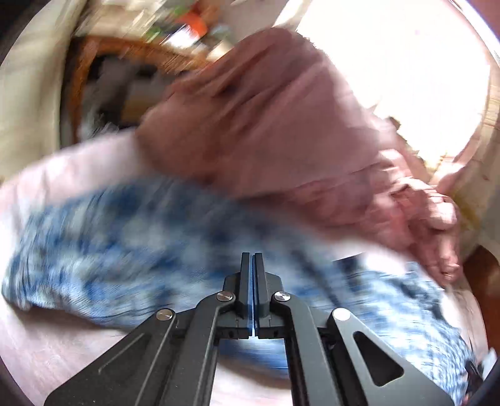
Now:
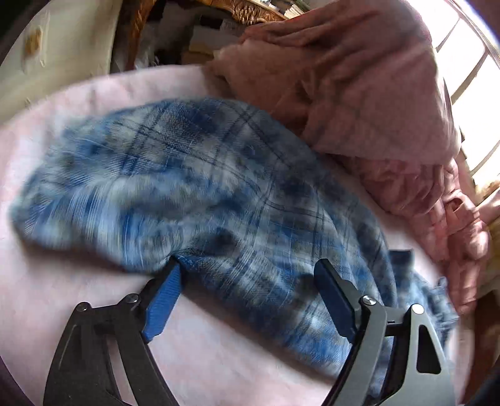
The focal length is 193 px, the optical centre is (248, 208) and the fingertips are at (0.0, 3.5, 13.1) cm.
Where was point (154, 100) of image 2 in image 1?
[93, 185]
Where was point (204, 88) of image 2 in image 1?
[133, 162]
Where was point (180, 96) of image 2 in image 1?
[113, 177]
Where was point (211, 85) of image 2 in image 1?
[139, 157]
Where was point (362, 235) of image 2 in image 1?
[300, 257]
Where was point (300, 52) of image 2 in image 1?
[211, 106]
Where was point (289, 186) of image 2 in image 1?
[215, 236]
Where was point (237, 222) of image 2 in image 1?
[176, 275]
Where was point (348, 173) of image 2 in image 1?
[279, 203]
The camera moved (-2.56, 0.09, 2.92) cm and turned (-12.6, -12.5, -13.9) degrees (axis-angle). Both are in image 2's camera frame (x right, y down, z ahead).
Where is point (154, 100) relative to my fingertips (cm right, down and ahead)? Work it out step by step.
Same point in image 1: (93, 185)
Lens distortion: too large to triangulate
Estimated depth: about 15.8 cm
Right of the camera: about -9.7 cm
Down from the camera: about -11.1 cm
Offset = (right, down, depth) - fingertips = (-9.7, -11.1, 15.8) - (0.0, 3.5, 13.1) = (-9.7, -14.6, 2.7) cm
Between the fingers? no
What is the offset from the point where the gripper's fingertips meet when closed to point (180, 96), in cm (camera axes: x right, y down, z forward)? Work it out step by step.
Same point in image 1: (113, 177)
Lens distortion: too large to triangulate
Estimated depth: about 17.8 cm
Right of the camera: about -7.6 cm
Down from the camera: about -12.5 cm
Offset = (right, down, depth) - fingertips = (-7.6, -12.5, 17.8) - (0.0, 3.5, 13.1) = (-7.6, -16.0, 4.7) cm
Between the fingers? no
